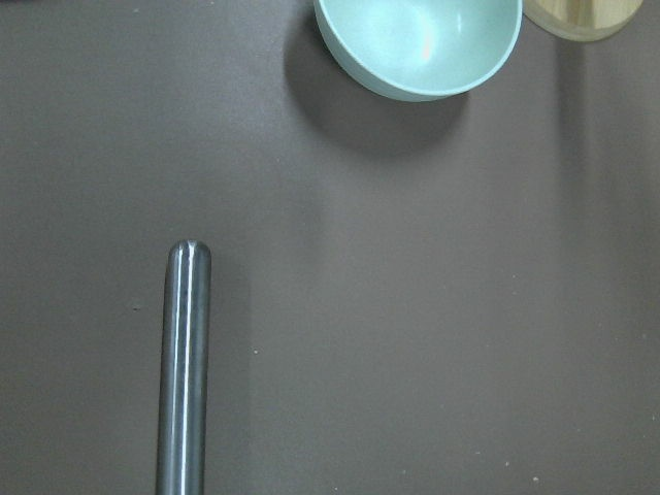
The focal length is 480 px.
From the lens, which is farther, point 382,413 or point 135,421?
point 382,413

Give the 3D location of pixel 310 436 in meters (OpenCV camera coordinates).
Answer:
(-0.013, 0.119, 0.298)

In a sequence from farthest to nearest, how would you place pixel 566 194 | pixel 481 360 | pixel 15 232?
1. pixel 566 194
2. pixel 481 360
3. pixel 15 232

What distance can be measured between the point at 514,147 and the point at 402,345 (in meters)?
0.17

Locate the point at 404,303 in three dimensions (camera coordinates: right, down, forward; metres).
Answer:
(0.050, 0.039, 0.322)

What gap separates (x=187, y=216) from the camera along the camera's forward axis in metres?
0.29

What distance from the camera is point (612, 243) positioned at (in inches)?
14.54

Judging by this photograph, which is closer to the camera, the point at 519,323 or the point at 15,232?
the point at 15,232

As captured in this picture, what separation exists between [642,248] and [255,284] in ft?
1.00

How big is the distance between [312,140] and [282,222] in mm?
58

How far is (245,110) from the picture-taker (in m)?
0.30

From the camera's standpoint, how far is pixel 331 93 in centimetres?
31.9

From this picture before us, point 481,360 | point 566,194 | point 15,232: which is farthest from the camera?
point 566,194

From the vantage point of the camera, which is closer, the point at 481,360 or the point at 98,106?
the point at 98,106

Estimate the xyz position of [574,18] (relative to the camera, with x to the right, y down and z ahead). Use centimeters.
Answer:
(18.7, -17.5, 36.5)

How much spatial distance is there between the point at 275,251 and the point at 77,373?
0.434 feet

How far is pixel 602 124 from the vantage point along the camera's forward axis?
0.38 m

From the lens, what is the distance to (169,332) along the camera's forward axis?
267 mm

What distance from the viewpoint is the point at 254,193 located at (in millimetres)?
301

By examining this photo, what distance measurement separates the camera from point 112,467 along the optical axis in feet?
0.88

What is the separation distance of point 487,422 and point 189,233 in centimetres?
23.8

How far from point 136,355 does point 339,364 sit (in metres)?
0.12

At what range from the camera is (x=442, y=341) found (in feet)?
1.07
